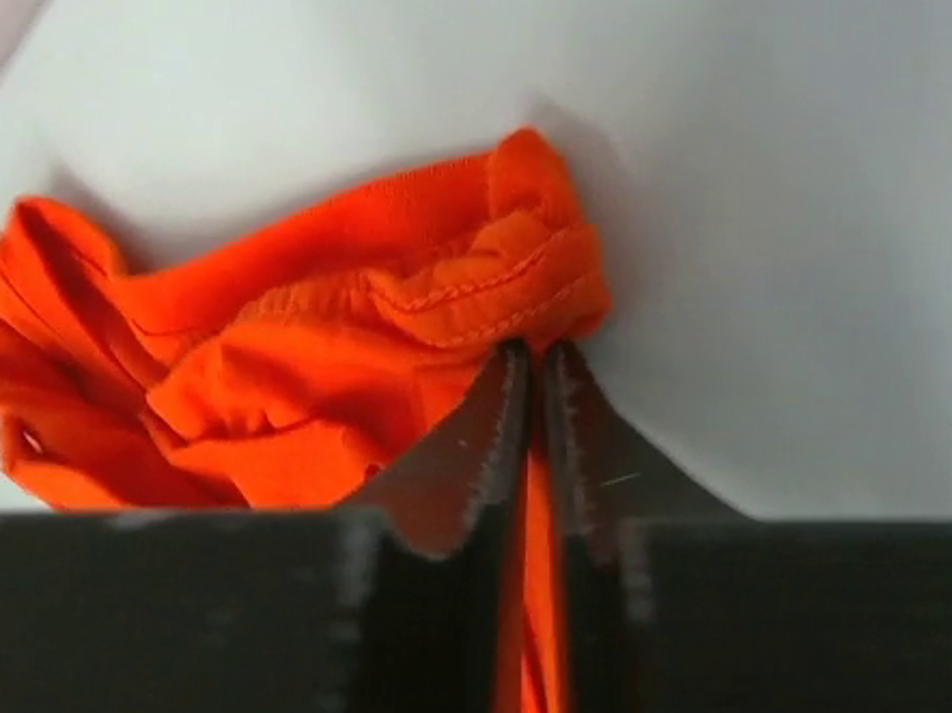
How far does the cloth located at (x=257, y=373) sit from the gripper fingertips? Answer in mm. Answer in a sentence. The cloth located at (x=257, y=373) lies roughly 64 millimetres from the fingertips.
